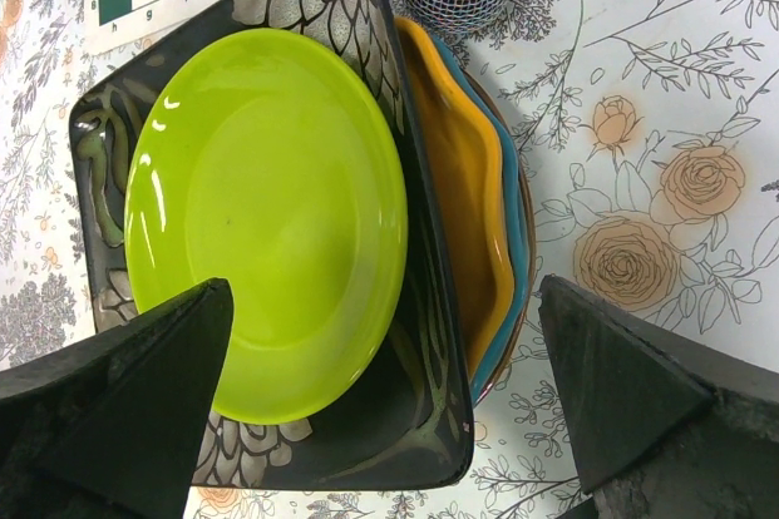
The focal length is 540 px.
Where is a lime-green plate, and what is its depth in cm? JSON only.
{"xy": [266, 204], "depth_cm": 21.2}
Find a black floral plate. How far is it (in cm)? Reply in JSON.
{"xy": [388, 440], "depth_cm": 18.3}
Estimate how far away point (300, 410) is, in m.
0.191
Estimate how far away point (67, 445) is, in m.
0.075
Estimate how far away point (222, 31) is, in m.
0.225
